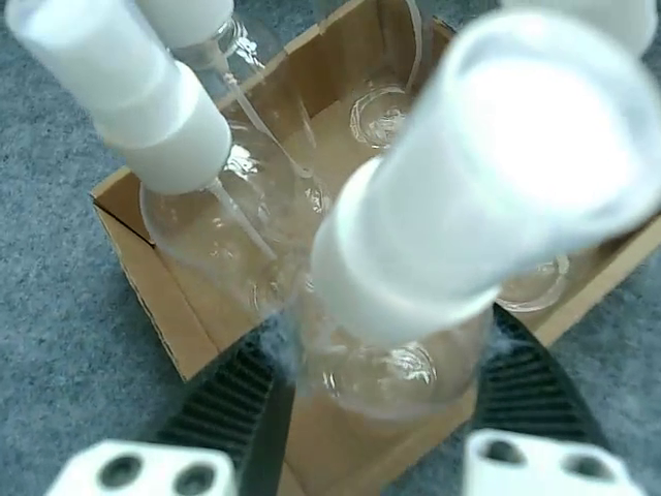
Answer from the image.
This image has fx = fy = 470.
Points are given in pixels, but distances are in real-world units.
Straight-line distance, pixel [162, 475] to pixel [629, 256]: 13.1 centimeters.
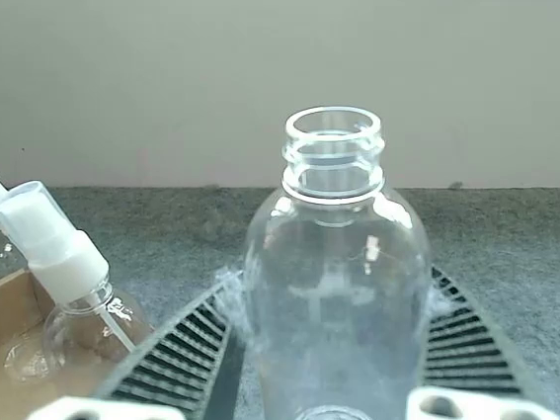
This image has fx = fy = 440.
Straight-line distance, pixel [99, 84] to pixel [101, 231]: 13.9 centimeters.
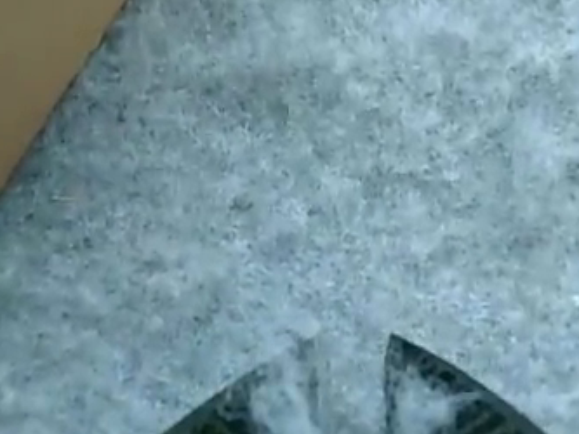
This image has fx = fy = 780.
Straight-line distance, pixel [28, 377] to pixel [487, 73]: 9.7 centimeters.
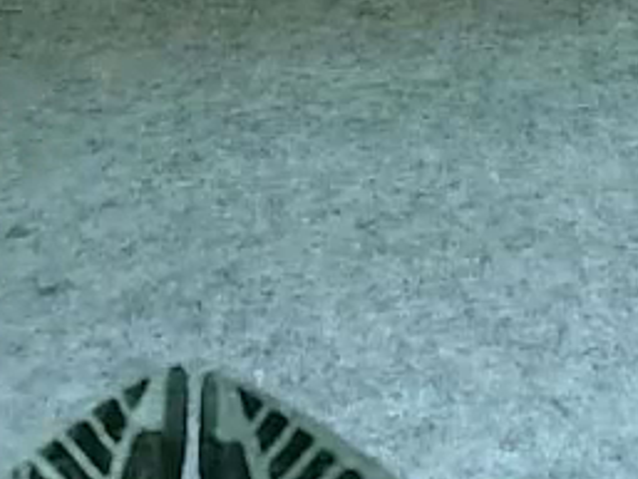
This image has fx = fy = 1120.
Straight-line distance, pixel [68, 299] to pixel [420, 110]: 11.8 centimeters.
